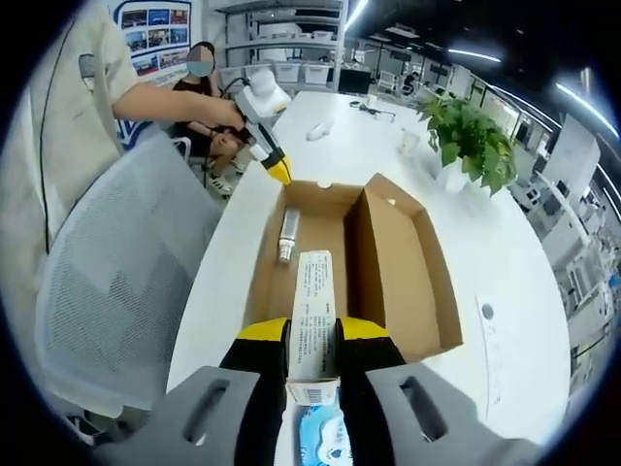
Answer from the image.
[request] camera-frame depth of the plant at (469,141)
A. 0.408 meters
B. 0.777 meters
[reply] A
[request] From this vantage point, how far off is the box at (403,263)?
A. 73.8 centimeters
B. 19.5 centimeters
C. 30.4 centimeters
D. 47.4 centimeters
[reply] C
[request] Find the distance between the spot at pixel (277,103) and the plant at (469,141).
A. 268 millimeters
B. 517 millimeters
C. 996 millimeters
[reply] B
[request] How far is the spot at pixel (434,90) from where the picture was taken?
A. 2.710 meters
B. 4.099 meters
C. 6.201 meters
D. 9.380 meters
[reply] B
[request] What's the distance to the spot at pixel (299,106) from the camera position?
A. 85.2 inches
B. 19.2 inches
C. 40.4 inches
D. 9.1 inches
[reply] C
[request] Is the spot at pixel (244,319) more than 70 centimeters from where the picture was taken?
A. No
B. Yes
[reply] A
